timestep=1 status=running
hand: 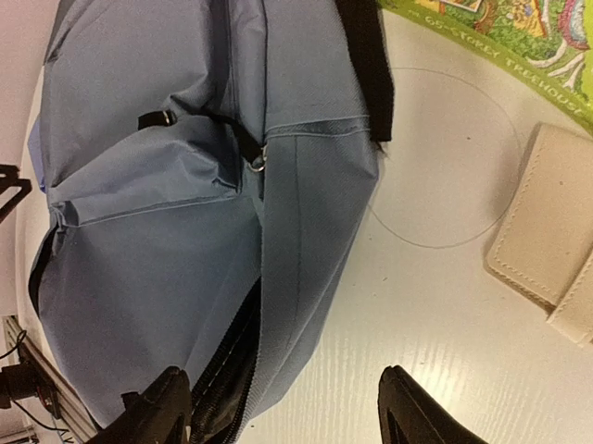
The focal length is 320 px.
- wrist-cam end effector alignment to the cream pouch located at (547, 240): Right: 10.4 cm, up: 3.5 cm.
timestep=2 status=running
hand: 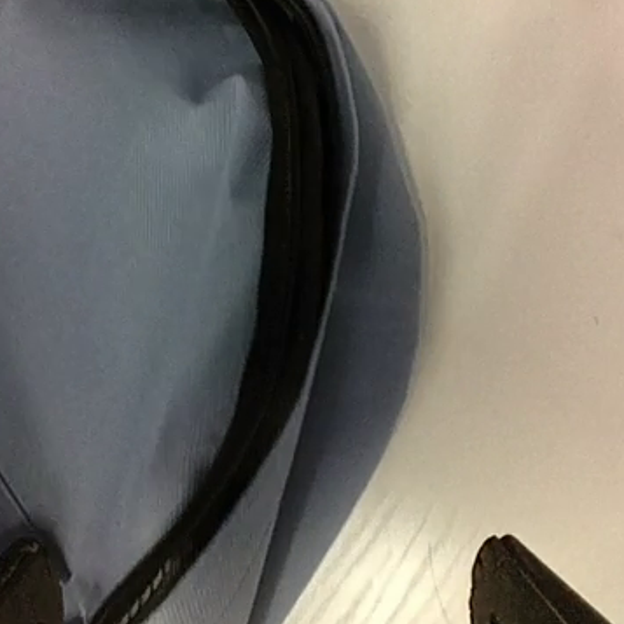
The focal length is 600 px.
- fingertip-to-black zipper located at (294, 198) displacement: Right: 0.3 cm, up: 3.2 cm, forward: 9.2 cm.
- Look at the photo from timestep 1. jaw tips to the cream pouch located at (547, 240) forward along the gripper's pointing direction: 2.7 cm.
